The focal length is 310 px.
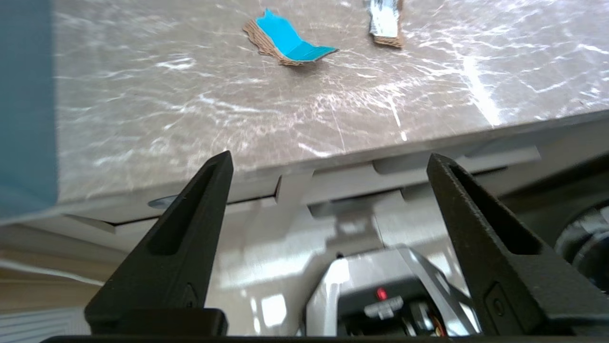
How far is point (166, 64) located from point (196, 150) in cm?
11.1

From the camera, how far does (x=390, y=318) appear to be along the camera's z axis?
2.893 feet

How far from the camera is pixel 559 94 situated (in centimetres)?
40.4

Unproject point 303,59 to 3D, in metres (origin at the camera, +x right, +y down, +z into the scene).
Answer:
(0.000, -0.132, 0.351)

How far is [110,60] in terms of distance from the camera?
1.090ft

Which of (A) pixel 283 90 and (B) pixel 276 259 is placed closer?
(A) pixel 283 90

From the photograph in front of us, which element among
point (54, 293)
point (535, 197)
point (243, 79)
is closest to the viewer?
point (243, 79)

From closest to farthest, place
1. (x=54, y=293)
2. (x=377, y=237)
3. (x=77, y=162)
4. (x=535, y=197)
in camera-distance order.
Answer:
(x=77, y=162) → (x=54, y=293) → (x=535, y=197) → (x=377, y=237)

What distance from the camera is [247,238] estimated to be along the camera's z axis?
89.9cm

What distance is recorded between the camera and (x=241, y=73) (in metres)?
0.349

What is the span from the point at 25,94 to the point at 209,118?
0.563 feet

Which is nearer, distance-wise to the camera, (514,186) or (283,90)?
(283,90)

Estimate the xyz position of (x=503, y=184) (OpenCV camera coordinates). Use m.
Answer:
(0.659, 0.028, 1.011)

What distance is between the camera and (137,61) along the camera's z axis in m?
0.336

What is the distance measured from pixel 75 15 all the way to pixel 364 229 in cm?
104.4

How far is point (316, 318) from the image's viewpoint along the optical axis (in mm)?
863

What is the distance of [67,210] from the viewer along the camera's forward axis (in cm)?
28.5

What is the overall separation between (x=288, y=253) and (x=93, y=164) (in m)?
0.895

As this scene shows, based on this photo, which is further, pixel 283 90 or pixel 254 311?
pixel 254 311

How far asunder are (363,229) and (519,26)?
85.8 cm

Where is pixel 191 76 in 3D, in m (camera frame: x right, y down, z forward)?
(-0.123, -0.109, 0.338)

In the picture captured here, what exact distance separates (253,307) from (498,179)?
0.935 m

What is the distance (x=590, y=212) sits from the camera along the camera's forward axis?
2.514 ft
